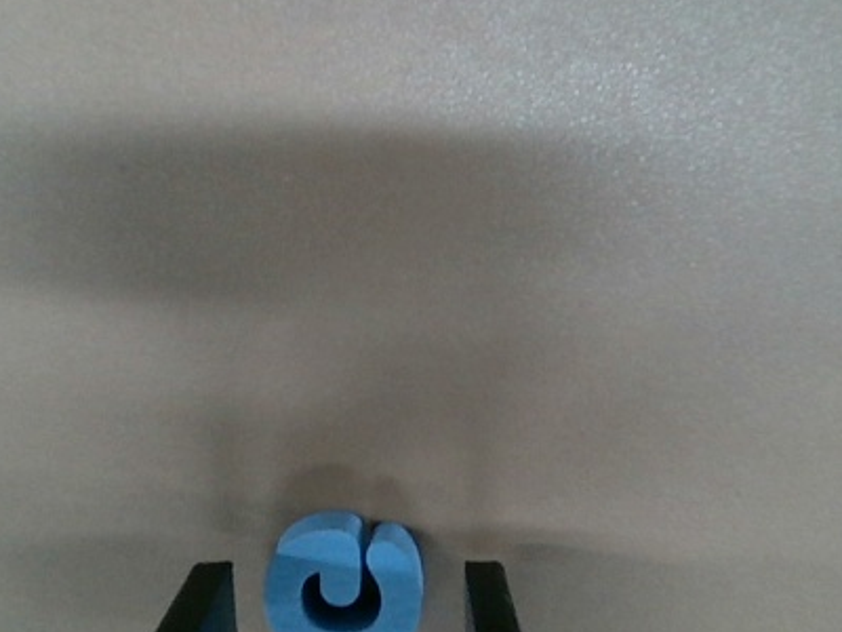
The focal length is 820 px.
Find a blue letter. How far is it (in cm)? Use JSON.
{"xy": [342, 590], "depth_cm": 15.8}
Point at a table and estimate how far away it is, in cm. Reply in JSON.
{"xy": [396, 119], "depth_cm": 14.6}
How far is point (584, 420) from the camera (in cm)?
15.5
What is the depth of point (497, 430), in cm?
15.7
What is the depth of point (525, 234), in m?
0.149
